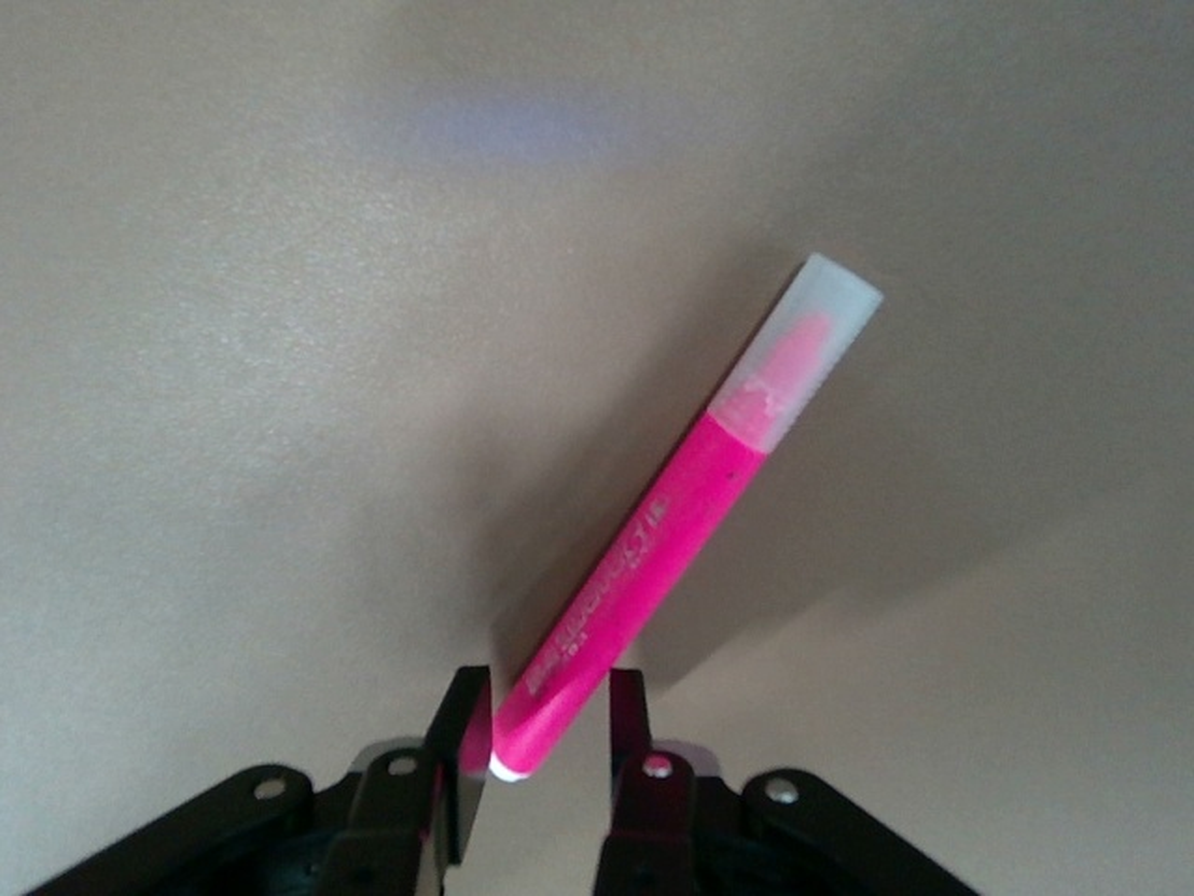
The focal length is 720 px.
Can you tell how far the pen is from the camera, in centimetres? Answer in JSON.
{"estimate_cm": 14.7}
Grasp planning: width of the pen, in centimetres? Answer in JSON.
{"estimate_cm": 1.6}
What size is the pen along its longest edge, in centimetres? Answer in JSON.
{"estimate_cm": 13.1}
